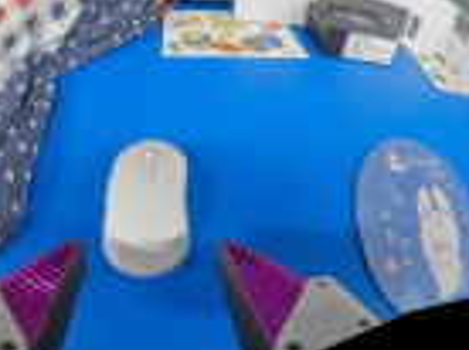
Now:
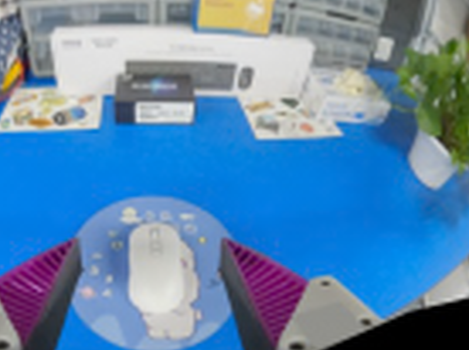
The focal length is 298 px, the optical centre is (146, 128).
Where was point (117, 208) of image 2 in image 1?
[380, 154]
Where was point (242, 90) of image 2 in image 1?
[410, 38]
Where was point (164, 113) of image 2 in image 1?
[371, 49]
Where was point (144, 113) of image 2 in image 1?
[354, 46]
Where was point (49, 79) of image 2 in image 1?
[209, 3]
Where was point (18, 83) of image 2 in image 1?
[172, 3]
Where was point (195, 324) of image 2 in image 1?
[461, 272]
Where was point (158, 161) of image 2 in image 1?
[385, 101]
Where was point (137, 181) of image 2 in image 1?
[380, 122]
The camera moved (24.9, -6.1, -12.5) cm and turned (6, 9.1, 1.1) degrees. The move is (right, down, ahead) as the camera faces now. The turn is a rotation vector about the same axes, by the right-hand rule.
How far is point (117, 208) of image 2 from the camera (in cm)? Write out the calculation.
In image 1: (380, 154)
Lens distortion: too large to triangulate
Estimated depth ~ 39.8 cm
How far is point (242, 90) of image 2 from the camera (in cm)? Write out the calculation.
In image 1: (410, 38)
Lens distortion: too large to triangulate
Estimated depth ~ 60.2 cm
